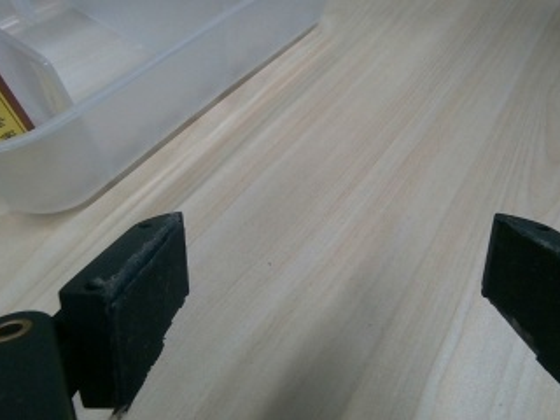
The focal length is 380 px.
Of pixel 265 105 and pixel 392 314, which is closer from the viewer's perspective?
pixel 392 314

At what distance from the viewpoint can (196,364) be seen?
0.445 ft

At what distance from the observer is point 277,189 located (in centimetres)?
17.8

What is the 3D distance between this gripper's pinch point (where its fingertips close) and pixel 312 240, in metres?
0.052

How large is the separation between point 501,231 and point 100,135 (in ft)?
0.433

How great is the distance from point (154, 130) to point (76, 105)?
45 mm

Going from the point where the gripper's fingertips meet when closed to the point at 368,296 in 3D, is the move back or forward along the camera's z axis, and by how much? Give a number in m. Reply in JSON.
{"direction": "forward", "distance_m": 0.039}

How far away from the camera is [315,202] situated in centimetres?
17.5

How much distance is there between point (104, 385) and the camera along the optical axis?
0.215ft

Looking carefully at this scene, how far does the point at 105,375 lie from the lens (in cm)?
6.5

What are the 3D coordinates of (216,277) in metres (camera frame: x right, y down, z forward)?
(-0.025, 0.027, 0.154)

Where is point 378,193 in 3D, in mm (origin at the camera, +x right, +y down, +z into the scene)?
(48, -8, 180)

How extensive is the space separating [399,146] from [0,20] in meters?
0.233

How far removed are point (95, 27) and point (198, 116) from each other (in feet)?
0.321

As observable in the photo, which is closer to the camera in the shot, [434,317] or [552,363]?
[552,363]

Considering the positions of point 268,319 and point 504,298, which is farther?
point 268,319

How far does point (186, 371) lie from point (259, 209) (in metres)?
0.072

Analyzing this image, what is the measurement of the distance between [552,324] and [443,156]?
0.137 metres

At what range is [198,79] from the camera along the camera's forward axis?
174 millimetres

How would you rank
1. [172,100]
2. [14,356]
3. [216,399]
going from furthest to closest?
[172,100] → [216,399] → [14,356]

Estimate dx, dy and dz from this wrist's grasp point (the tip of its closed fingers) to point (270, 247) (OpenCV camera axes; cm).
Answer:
(-2.0, 0.8, 4.9)

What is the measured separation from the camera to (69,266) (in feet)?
0.503

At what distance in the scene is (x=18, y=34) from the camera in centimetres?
22.6

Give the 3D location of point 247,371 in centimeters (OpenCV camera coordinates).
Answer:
(-1.1, 5.7, 13.5)

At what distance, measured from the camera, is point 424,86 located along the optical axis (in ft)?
0.738

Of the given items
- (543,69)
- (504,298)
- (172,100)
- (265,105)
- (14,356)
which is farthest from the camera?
(543,69)

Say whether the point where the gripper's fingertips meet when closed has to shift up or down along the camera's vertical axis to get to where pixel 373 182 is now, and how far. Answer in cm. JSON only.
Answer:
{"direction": "up", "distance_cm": 2.1}
